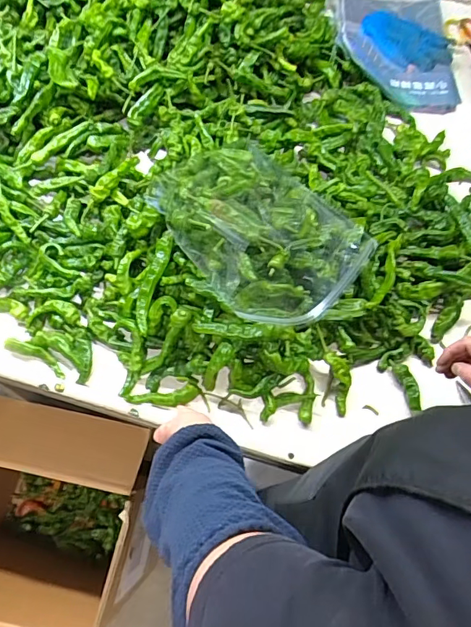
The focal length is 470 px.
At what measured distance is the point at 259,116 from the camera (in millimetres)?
953

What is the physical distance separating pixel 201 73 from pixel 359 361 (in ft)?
2.17

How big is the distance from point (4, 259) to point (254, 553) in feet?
2.36

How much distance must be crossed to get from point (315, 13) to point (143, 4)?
1.402 feet

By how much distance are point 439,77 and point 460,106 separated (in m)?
0.10

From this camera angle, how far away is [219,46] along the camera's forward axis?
0.94 meters

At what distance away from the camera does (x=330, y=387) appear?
0.72 metres

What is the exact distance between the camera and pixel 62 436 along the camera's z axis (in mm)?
933

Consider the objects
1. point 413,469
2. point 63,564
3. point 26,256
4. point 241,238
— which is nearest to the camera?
point 413,469

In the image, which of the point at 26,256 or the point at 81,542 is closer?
the point at 26,256

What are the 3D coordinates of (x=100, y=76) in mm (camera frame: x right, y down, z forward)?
(-274, -480, 949)

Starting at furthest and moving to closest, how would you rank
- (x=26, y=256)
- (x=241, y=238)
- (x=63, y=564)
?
(x=63, y=564), (x=26, y=256), (x=241, y=238)

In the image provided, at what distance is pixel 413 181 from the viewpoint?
880 millimetres

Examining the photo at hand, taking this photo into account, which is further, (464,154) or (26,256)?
(464,154)

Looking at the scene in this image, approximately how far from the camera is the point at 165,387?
2.389 feet

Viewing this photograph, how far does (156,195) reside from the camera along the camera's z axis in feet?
2.77

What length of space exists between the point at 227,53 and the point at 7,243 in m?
0.57

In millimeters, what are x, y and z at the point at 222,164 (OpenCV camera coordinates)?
(-22, -245, 769)

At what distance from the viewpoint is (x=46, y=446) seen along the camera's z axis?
916 millimetres

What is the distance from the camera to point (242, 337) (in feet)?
2.21

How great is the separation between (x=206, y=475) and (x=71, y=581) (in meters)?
1.00

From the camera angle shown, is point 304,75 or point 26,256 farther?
point 304,75

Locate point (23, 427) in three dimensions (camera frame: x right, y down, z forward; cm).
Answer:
(-42.7, 23.1, 94.6)
